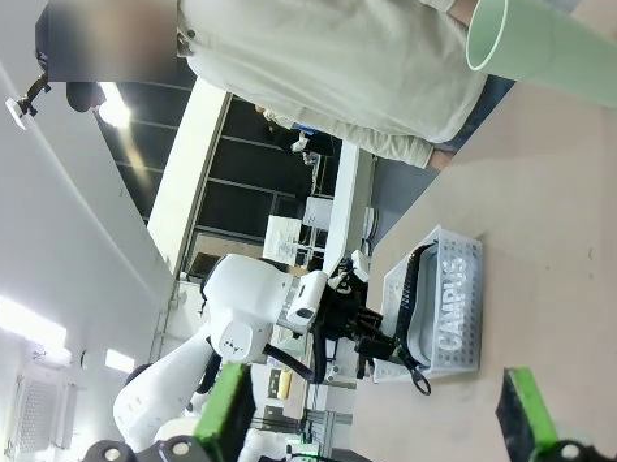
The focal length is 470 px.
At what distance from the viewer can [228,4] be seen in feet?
2.338

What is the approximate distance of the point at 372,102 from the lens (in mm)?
834

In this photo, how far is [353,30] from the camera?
739 mm

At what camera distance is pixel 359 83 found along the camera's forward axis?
80.5 centimetres

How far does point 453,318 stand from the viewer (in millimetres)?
548

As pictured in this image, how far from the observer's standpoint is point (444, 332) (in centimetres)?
54.4

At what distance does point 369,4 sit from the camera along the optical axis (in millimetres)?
717

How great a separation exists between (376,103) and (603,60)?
54.2cm

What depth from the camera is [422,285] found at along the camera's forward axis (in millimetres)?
589

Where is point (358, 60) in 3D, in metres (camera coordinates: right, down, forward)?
(0.083, -0.291, 0.772)

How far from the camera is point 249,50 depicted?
2.558 feet

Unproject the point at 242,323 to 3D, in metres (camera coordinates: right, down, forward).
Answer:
(-0.098, 0.136, 0.687)

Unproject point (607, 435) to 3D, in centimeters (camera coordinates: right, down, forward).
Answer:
(23.7, 16.5, 30.3)
